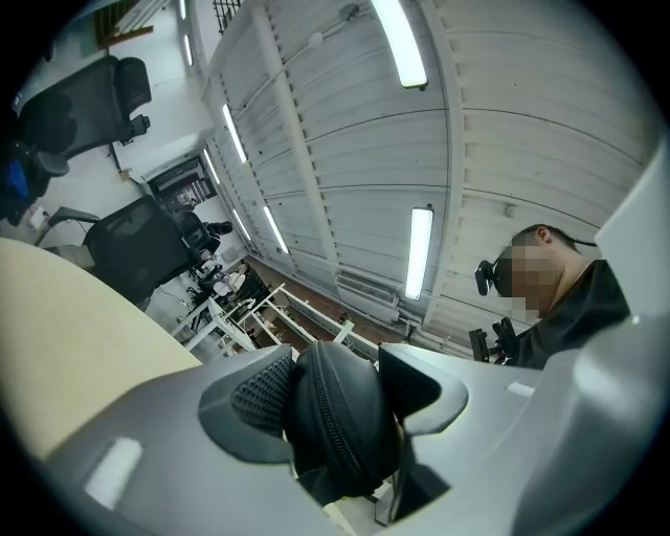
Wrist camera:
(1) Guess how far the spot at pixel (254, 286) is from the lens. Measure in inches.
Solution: 145.9 inches
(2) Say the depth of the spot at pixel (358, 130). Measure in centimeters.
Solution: 143.1 centimeters
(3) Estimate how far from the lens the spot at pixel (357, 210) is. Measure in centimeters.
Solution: 218.8 centimeters
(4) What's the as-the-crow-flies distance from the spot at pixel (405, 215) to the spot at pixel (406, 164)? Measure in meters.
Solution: 0.579 meters
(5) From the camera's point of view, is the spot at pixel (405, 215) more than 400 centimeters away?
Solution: No
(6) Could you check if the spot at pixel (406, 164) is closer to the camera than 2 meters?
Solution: Yes
